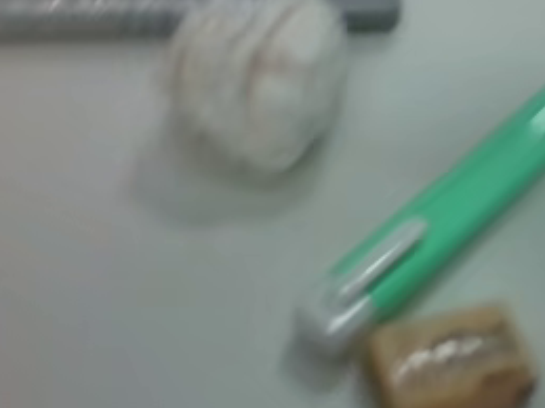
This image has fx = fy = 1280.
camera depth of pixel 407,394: 259 millimeters.
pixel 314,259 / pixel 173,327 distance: 37 millimeters.
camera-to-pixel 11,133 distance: 321 millimeters.
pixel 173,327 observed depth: 285 millimeters.
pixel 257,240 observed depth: 302 millimeters.
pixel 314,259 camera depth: 299 millimeters.
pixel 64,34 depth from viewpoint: 340 millimeters.
